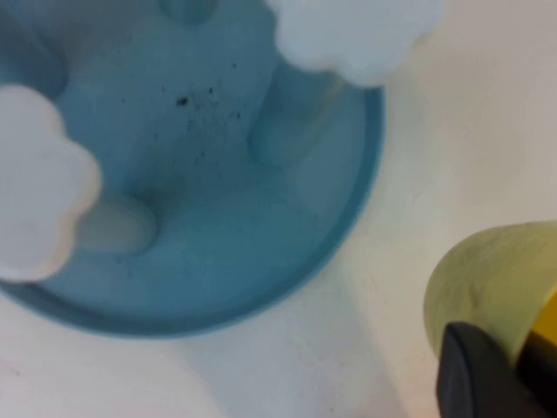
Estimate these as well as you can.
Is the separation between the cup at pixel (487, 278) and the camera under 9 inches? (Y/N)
Y.
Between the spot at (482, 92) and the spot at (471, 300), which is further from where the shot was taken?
The spot at (482, 92).
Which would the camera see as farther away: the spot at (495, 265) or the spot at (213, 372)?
The spot at (213, 372).
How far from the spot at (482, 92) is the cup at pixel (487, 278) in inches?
6.2 inches.
